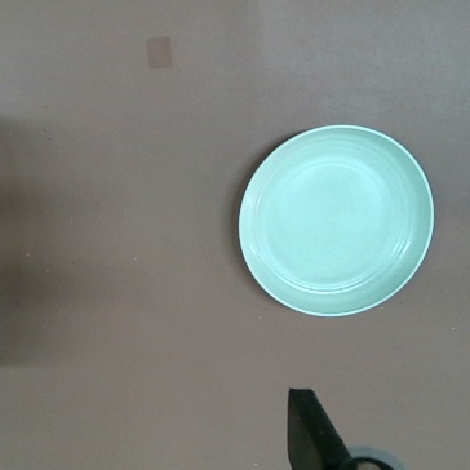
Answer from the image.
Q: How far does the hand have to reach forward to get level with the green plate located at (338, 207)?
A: Estimated 36.0 centimetres.
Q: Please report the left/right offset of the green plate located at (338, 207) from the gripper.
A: From here, 18.0 centimetres to the right.
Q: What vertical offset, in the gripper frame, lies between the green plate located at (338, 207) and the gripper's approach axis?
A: Nudge it 3.7 centimetres up.
